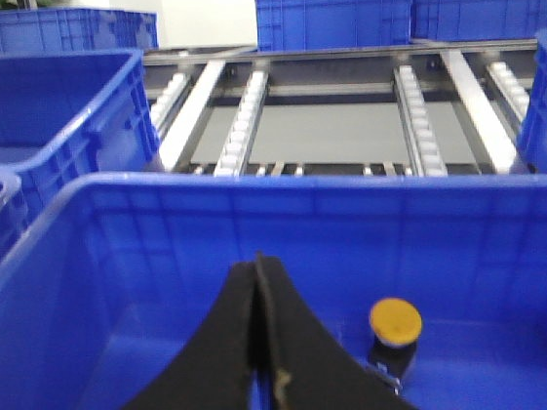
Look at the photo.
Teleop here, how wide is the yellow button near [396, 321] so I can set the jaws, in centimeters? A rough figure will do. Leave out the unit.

4

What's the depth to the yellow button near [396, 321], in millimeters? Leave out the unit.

368

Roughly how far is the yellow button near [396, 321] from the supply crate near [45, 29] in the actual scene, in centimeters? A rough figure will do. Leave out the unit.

146

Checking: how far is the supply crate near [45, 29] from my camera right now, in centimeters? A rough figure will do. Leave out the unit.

150

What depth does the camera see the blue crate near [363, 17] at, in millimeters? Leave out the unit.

1367

